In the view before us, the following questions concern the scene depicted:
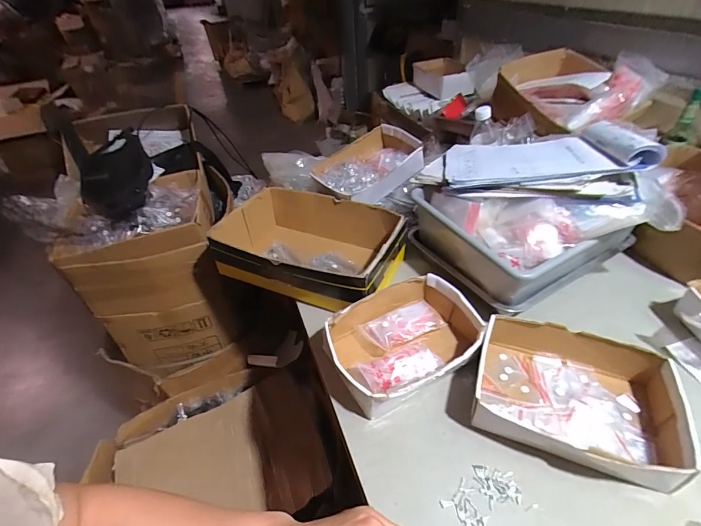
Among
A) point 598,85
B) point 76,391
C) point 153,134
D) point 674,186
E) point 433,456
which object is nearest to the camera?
point 433,456

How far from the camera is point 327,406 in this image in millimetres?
990

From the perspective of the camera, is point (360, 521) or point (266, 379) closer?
point (360, 521)

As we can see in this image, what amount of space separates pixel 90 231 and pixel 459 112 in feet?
4.10

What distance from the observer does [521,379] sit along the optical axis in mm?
552

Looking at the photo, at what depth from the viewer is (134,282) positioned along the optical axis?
2.725 feet

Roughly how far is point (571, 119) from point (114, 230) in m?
1.14

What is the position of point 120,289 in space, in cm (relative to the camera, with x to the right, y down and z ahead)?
(-52.5, 6.0, 83.5)

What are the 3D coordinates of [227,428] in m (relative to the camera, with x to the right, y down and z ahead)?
(-0.344, 0.463, 1.025)

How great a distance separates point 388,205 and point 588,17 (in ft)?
3.03

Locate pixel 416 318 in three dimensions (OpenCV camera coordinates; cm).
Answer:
(11.4, 9.5, 62.7)

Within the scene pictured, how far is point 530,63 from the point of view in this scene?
1.11 metres

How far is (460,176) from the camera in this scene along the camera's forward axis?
0.66 m

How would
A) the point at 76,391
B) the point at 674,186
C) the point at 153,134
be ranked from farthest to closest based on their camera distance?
the point at 76,391 > the point at 153,134 > the point at 674,186

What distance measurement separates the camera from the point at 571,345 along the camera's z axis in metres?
0.56

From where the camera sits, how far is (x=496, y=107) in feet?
3.51

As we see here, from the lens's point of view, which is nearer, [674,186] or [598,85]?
[674,186]

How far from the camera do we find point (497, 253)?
626 mm

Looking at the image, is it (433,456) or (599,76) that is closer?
(433,456)

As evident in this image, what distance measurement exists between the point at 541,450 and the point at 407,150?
0.67 m

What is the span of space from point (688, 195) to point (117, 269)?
1.24 metres

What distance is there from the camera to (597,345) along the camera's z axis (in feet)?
1.79

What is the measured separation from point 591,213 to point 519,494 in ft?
1.40
